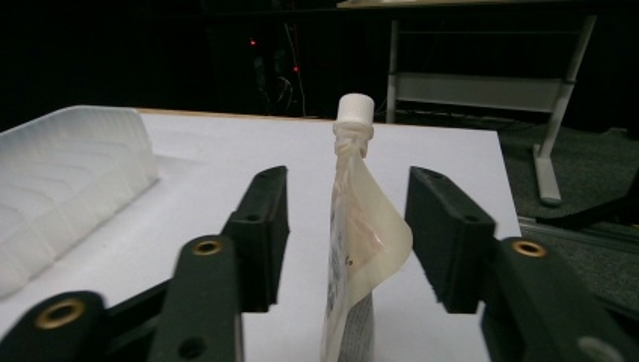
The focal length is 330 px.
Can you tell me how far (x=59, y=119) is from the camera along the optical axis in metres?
0.43

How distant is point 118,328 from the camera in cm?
6.4

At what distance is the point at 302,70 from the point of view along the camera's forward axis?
2.04 meters

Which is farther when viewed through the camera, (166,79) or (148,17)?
(166,79)

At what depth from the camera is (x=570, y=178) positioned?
1.40m

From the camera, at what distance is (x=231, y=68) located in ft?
5.36

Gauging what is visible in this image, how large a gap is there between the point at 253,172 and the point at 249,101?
4.646 feet

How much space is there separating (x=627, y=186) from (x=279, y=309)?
5.549 ft

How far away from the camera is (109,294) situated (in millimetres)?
281

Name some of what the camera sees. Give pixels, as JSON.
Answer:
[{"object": "white cap", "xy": [356, 109]}]

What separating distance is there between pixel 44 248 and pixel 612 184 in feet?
5.94

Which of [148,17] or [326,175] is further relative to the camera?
[148,17]

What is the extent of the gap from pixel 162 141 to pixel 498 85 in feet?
4.74

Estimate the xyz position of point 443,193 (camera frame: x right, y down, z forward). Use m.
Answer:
(0.033, 0.003, 0.086)

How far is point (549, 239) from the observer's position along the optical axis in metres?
1.12

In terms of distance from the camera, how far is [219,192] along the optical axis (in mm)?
397

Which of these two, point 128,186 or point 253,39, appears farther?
point 253,39

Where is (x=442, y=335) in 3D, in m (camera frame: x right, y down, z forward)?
(0.085, 0.107, 0.225)
